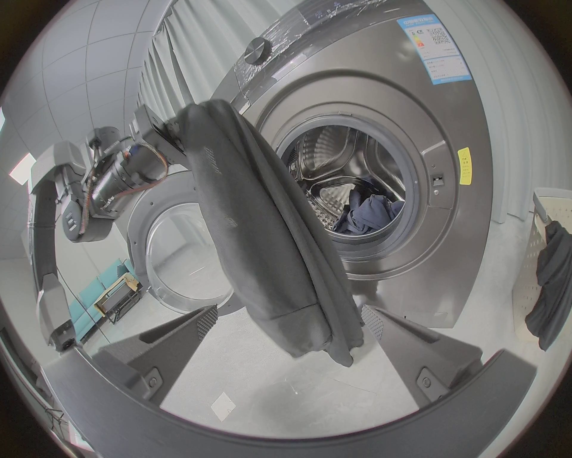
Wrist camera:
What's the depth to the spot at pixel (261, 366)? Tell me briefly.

Somewhere near 0.464m.

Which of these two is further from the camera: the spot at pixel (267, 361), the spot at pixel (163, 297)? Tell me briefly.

The spot at pixel (267, 361), it's more distant.

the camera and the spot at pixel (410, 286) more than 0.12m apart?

Yep.

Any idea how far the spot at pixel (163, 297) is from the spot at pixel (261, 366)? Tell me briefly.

roughly 0.432m

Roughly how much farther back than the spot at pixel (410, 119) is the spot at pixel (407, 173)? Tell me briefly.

Roughly 0.043m farther from the camera.

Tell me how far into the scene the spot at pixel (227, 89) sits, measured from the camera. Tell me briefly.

I'd say 0.273m.

